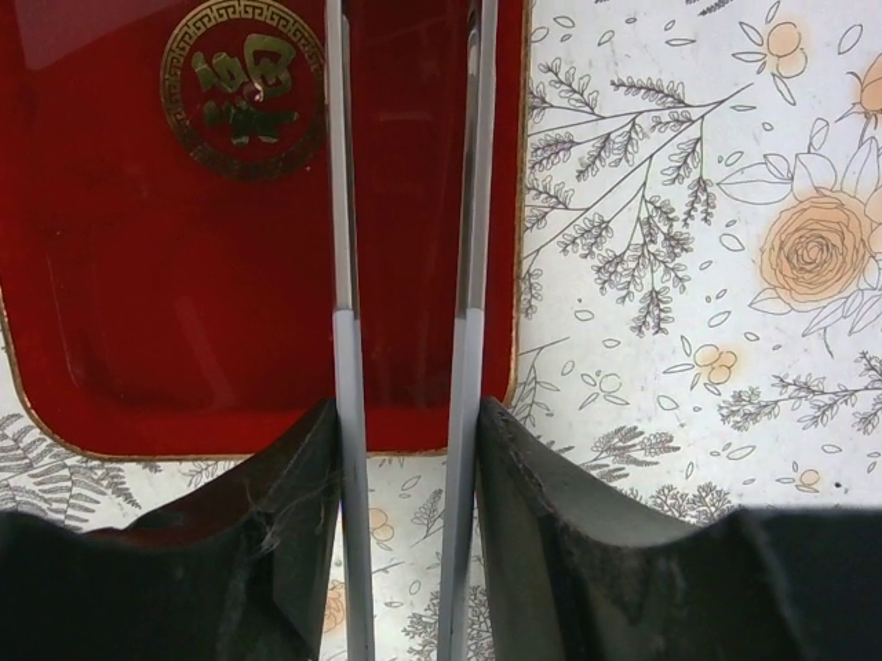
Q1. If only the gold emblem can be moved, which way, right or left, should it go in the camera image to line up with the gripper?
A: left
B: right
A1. B

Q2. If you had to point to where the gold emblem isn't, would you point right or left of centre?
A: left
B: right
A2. B

